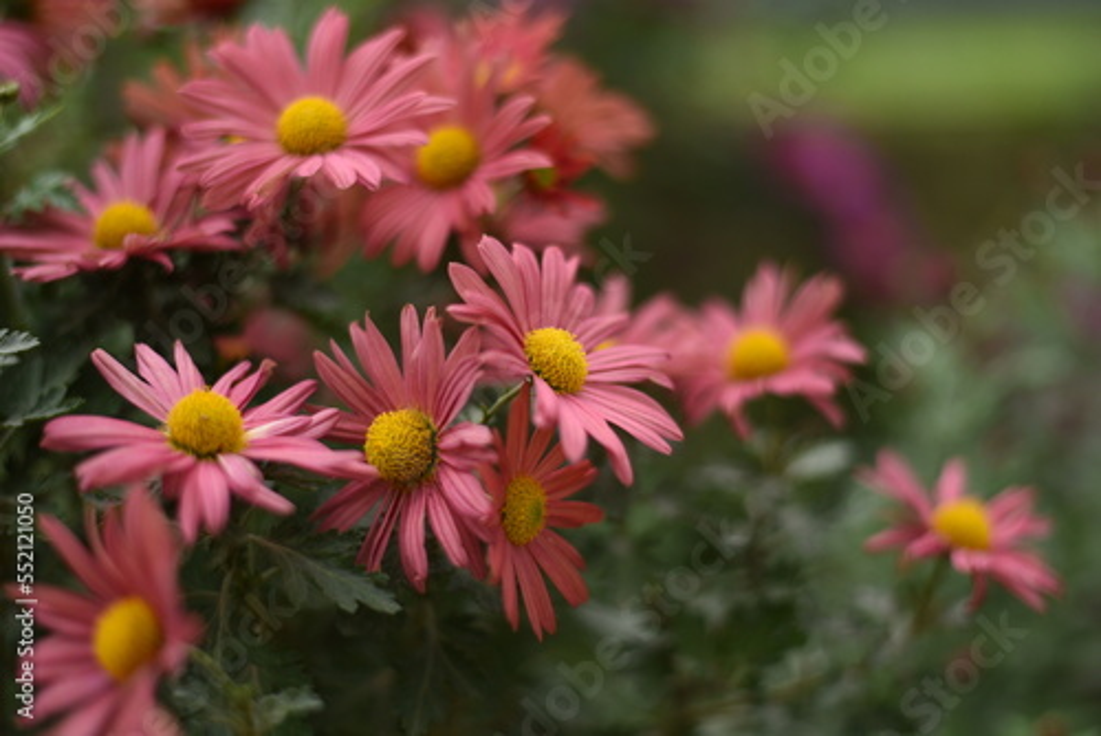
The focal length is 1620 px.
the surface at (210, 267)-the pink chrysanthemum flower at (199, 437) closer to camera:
the pink chrysanthemum flower at (199, 437)
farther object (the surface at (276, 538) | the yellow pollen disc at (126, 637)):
the surface at (276, 538)
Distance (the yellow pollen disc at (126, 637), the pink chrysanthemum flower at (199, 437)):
42 mm
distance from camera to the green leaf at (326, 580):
301 mm
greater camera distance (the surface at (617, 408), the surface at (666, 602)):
the surface at (666, 602)
